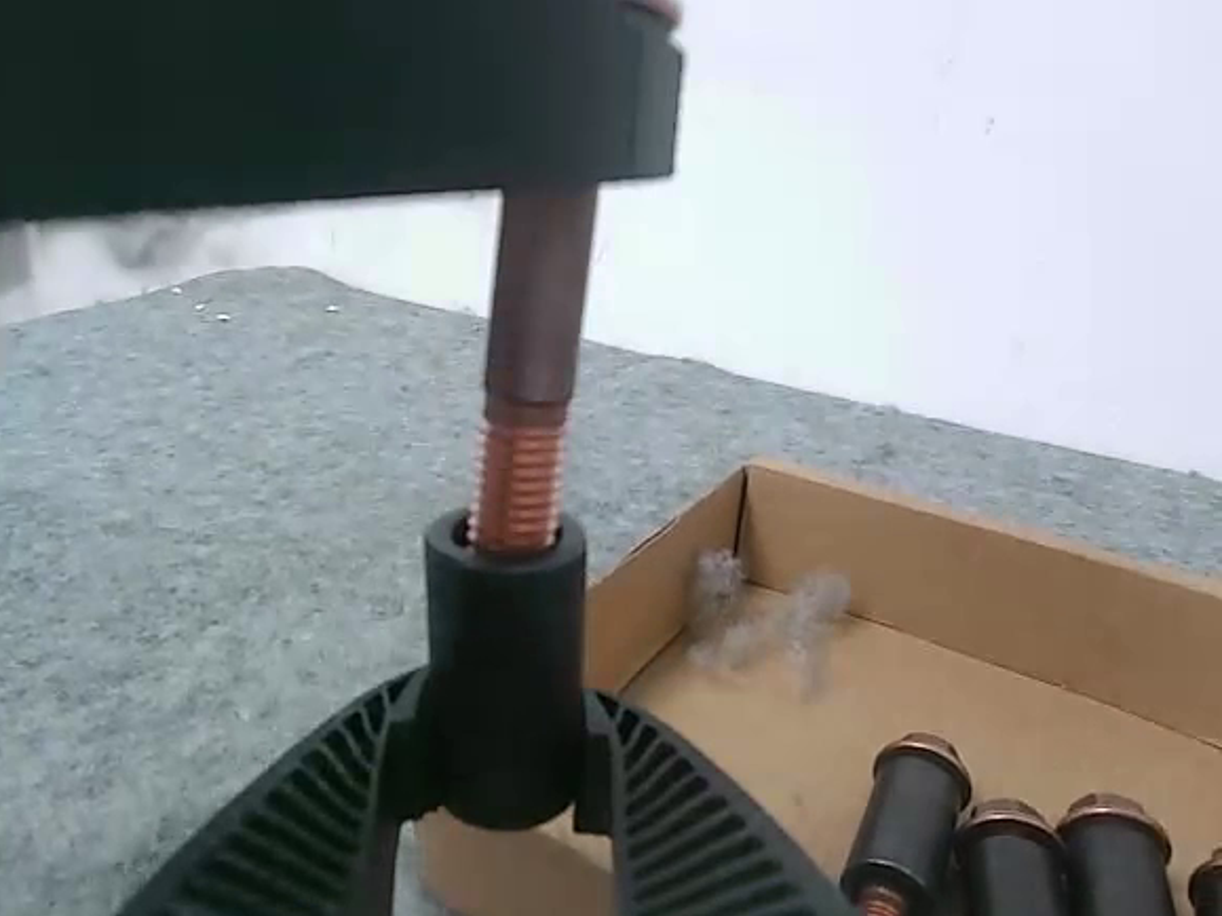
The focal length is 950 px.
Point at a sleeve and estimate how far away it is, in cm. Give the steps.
Position in the image: (505, 670)
Edges: (427, 668), (581, 675)
Apparent size = sqrt((581 - 427)^2 + (675 - 668)^2) = 154 px
Actual size: about 1.8 cm
Depth = focal length * actual size / apparent size = 950 * 1.8 / 154 = 11.1 cm
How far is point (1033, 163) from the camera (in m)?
0.40
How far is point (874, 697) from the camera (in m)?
0.27
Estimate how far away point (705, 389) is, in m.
0.50
